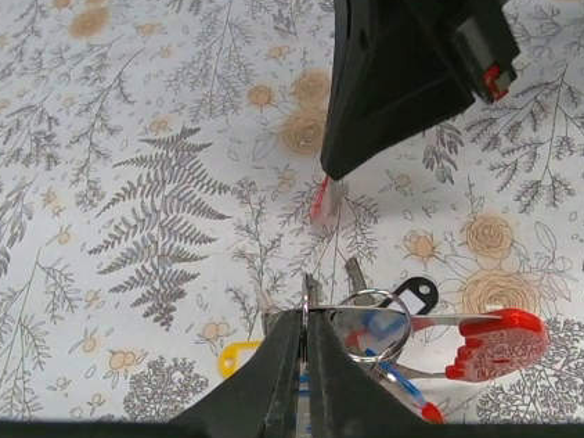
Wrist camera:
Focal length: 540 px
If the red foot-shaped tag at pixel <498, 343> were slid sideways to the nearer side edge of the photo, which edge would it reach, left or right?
right
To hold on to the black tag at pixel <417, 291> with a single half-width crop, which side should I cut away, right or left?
left
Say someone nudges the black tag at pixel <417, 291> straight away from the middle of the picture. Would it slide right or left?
right
